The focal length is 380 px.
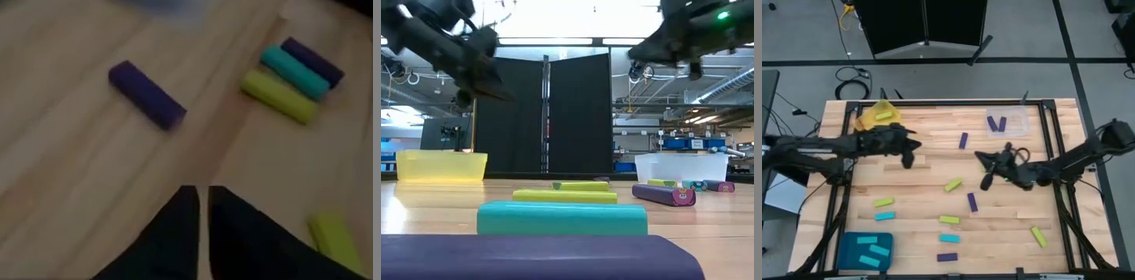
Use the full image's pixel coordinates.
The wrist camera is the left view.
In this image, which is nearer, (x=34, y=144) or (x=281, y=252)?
(x=281, y=252)

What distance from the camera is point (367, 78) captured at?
0.466 metres

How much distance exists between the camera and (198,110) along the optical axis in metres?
0.355

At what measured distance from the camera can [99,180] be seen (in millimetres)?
281

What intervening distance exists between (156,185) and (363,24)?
427 millimetres

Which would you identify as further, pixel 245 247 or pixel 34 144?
pixel 34 144

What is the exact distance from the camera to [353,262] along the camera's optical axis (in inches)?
11.16

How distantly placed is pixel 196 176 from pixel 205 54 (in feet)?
0.516

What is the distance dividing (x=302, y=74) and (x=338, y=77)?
1.77 inches

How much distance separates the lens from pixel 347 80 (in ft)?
1.478

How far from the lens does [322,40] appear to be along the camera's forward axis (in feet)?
1.615

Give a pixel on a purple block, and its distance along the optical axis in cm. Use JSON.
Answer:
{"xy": [146, 95], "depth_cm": 32.8}

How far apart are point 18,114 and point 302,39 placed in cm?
35.1

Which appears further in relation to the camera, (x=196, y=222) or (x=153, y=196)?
(x=153, y=196)

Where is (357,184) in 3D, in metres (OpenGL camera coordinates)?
(0.154, -0.040, -0.352)

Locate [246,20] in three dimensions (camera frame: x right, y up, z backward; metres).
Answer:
(0.073, 0.147, -0.472)

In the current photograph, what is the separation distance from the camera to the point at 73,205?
0.263m

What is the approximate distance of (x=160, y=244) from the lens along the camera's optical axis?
0.229 ft
